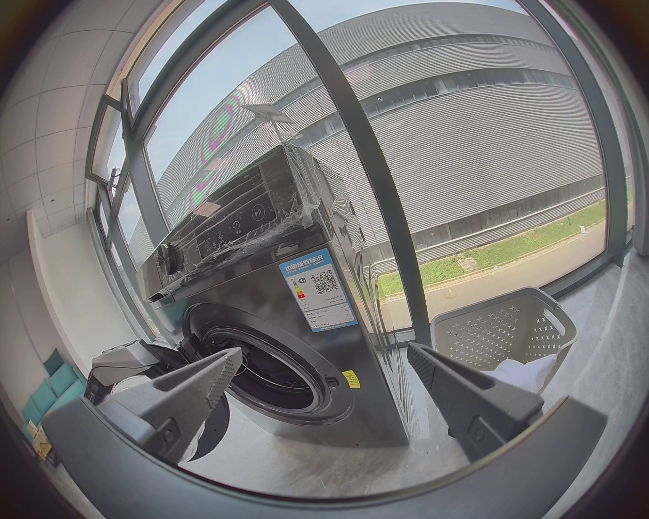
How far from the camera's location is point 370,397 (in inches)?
11.21

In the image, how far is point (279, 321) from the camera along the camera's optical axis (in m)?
0.261

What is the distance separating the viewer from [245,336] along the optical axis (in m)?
0.303

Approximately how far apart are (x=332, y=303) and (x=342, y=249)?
7.3 centimetres

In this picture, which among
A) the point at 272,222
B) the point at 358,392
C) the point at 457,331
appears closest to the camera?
the point at 272,222

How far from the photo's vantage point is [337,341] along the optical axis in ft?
0.815

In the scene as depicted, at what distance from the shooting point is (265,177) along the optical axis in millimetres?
184

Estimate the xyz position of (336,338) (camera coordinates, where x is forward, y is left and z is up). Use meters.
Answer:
(0.246, -0.018, -0.116)

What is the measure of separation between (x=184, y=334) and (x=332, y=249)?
1.558ft

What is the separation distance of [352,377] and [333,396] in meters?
0.100

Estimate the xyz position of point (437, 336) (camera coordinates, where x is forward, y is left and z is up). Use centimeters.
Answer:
(44.1, -33.2, -22.8)

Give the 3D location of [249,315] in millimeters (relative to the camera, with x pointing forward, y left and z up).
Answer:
(276, 126, -94)

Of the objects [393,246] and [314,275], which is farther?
[393,246]

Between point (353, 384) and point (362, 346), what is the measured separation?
0.350ft

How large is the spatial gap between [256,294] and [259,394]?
0.416 m

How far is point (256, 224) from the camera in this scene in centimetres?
20.1

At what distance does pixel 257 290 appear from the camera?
24.7 centimetres

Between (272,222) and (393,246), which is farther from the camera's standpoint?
(393,246)

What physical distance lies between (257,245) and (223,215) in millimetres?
66

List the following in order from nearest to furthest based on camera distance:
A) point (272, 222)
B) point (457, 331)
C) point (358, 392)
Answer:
point (272, 222) < point (358, 392) < point (457, 331)

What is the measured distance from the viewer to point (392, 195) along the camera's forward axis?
0.500 metres

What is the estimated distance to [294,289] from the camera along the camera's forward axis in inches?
9.09

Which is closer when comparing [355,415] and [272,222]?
[272,222]
